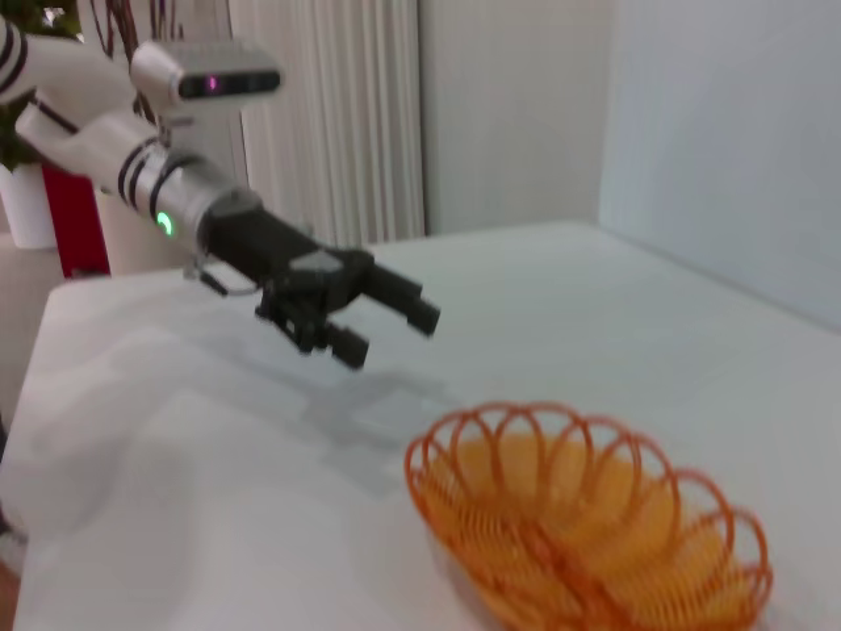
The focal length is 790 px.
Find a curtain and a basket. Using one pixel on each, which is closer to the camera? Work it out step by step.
Curtain: pixel (343, 118), depth ~ 159.5 cm
Basket: pixel (585, 519), depth ~ 38.9 cm
Depths: 38.9 < 159.5
Closer: basket
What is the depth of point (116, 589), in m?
0.37
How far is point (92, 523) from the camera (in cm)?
42.0
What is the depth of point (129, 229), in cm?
205.2
